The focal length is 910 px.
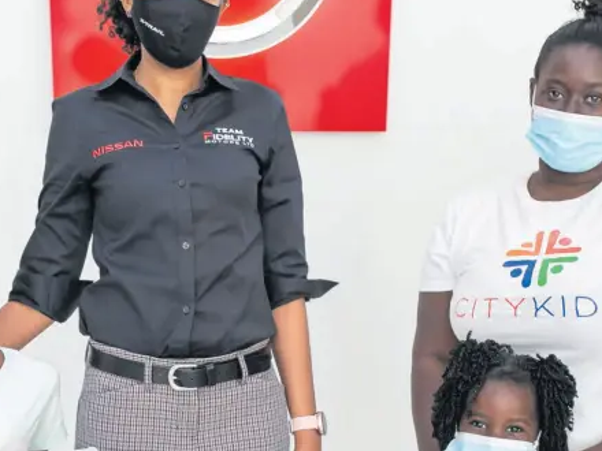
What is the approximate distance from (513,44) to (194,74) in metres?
1.21

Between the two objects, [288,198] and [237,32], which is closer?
[288,198]

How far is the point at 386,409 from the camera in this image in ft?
8.72

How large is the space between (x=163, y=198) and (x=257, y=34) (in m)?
1.04

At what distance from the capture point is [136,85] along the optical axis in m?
1.58

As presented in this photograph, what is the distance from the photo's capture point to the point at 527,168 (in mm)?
2601

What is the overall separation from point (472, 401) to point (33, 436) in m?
0.73

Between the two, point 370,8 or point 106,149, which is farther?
point 370,8

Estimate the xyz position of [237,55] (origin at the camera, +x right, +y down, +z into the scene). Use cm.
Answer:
(-17, -45, 244)

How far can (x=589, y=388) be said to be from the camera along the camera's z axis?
154 cm

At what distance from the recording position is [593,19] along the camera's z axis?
1605 mm

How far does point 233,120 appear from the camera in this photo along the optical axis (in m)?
1.61

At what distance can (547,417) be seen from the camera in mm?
1462

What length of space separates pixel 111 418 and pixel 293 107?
1.20 metres

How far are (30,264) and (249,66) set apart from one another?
3.32 ft

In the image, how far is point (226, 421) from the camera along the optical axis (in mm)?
1533

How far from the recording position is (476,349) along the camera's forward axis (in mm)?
1539

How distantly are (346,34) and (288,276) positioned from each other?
101 centimetres

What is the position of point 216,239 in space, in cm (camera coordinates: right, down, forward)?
(-14, 2, 155)

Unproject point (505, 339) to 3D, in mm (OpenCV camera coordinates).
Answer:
(348, 196, 1585)
